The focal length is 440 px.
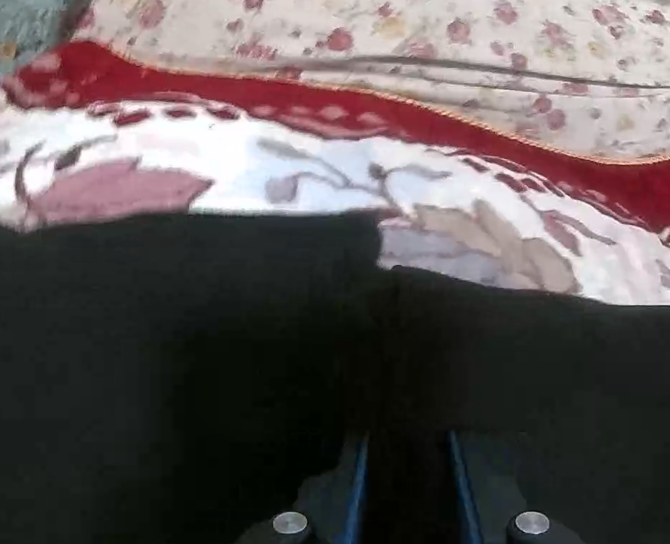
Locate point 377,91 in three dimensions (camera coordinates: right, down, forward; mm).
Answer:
(35, -177, 404)

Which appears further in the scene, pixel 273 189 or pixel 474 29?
pixel 474 29

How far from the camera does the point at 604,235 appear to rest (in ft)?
0.967

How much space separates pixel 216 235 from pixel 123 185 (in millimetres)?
91

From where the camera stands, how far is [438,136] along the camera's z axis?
353 mm

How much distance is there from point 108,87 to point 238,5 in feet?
0.458

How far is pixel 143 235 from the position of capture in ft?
0.474

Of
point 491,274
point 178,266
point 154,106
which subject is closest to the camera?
point 178,266

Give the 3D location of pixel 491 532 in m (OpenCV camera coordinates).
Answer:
(0.028, 0.048, 0.067)

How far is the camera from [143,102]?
11.23 inches

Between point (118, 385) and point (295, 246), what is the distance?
0.235 feet

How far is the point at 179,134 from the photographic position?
25.2cm

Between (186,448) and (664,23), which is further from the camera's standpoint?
(664,23)

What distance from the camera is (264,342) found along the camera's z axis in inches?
4.94

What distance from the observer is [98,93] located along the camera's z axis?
0.302m

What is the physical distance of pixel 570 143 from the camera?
1.436 ft

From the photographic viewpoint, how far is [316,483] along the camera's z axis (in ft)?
0.285

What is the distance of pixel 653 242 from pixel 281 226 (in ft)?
1.208

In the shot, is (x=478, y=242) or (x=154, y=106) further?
(x=154, y=106)

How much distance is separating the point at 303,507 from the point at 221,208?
153 millimetres

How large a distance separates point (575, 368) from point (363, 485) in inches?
3.64

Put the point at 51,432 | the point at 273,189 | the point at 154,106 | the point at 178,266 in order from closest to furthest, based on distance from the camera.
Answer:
1. the point at 51,432
2. the point at 178,266
3. the point at 273,189
4. the point at 154,106

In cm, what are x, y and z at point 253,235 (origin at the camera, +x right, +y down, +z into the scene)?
(-2.8, -1.3, 14.9)
